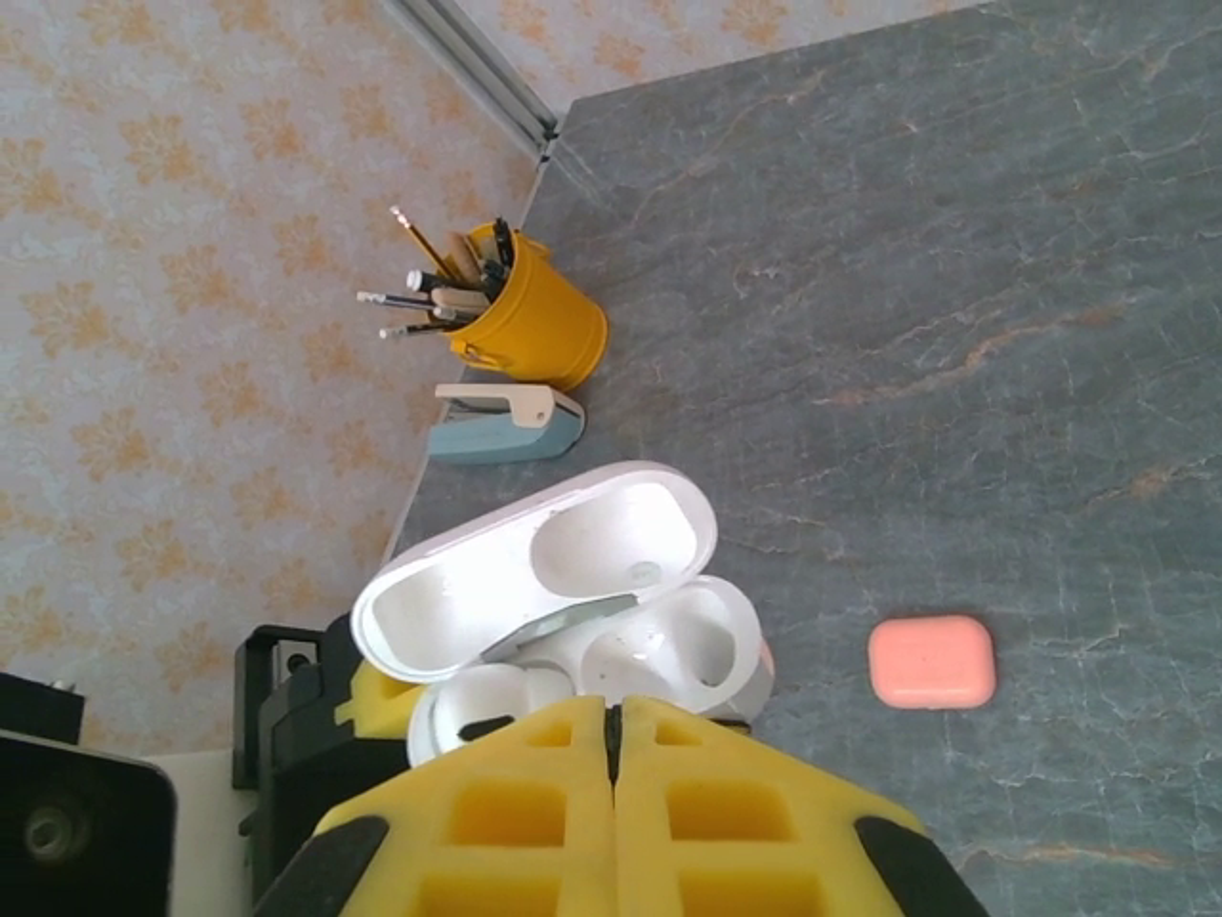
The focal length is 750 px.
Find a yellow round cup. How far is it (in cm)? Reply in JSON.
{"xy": [541, 333], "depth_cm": 56.2}
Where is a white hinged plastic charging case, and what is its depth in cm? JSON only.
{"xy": [621, 533], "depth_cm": 11.7}
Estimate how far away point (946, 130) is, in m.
0.503
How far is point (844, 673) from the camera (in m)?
0.411
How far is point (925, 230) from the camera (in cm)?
48.5
